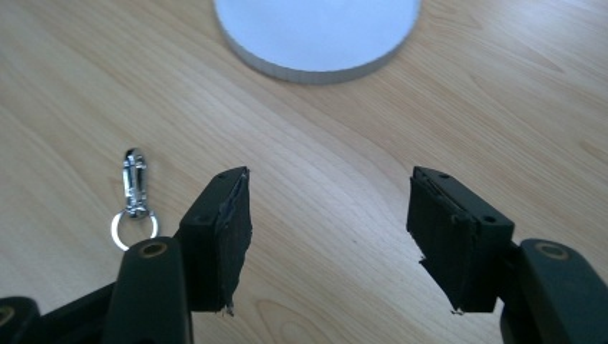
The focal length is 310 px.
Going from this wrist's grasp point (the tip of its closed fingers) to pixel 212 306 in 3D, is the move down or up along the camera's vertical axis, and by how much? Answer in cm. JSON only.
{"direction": "down", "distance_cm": 2.5}

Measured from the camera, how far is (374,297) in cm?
19.0

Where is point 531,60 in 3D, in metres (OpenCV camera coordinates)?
(0.185, -0.090, 0.251)

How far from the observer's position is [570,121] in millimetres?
232

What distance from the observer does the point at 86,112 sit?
0.230 meters

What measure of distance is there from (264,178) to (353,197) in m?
0.062

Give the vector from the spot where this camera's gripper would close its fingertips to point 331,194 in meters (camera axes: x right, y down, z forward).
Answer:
(0.010, 0.009, 0.099)

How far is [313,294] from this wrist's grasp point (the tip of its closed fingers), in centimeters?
10.3

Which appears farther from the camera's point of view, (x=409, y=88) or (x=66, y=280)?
(x=409, y=88)

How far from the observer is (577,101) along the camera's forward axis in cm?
23.9

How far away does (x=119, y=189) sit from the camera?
0.690ft

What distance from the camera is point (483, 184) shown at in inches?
8.46

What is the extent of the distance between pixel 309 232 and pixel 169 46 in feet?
0.614

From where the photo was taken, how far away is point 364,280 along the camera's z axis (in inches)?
7.59

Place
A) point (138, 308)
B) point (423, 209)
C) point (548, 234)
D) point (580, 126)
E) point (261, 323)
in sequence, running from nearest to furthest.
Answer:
point (138, 308), point (423, 209), point (261, 323), point (548, 234), point (580, 126)

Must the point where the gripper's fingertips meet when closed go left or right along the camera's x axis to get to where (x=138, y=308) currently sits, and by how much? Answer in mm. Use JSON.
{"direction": "left", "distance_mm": 36}

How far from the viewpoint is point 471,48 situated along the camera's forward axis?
0.835 ft

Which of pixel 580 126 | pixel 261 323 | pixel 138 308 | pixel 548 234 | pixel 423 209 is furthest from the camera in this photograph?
pixel 580 126

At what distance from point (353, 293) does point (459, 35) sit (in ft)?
0.736

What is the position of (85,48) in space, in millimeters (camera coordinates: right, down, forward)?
(-177, -100, 251)

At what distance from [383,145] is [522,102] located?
0.117 meters

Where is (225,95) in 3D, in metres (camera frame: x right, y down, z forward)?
(-0.059, -0.058, 0.237)

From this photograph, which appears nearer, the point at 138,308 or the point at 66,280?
the point at 138,308

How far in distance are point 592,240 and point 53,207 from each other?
35.7 cm

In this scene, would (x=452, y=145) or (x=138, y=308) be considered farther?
(x=452, y=145)

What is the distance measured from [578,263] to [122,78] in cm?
28.1

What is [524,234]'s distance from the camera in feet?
0.668
